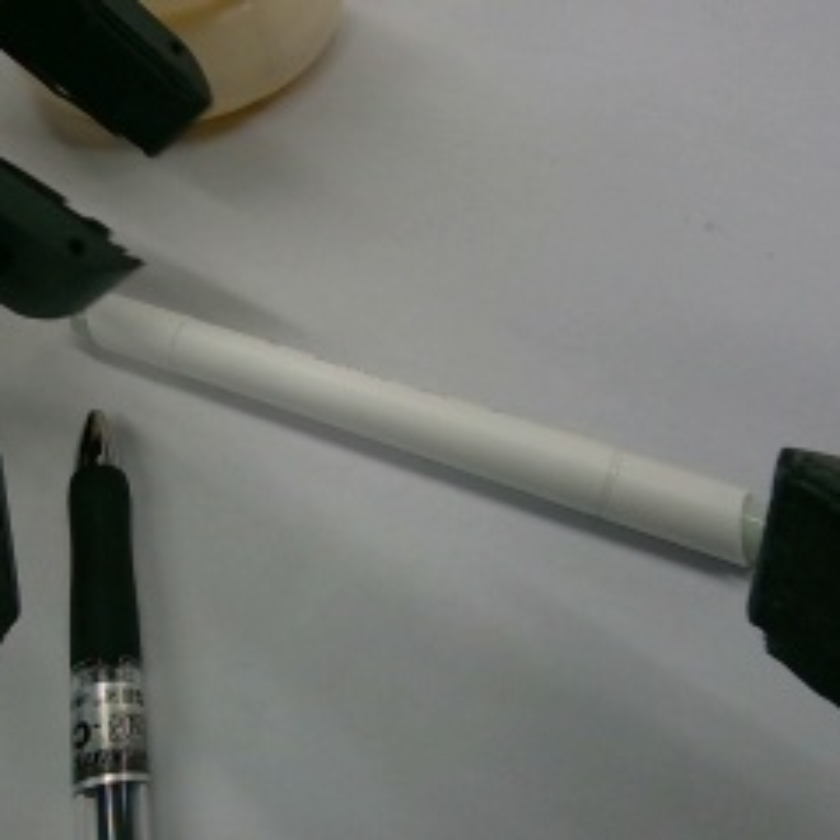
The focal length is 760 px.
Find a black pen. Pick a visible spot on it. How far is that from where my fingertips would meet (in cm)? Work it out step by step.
Where the fingertips would meet: pixel (370, 464), depth ~ 11.2 cm
Black pen: pixel (103, 614), depth ~ 12.8 cm
Ahead = object depth - fingertip depth = 12.8 - 11.2 = 1.6 cm
Right of the fingertips ~ -4.4 cm
Down from the fingertips ~ 2.6 cm
Straight-line distance = sqrt(ahead**2 + right**2 + down**2) = sqrt(1.6**2 + (-4.4)**2 + 2.6**2) = 5.4 cm
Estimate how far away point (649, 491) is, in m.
0.131
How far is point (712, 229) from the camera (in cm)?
17.7
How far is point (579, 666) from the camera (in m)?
0.125
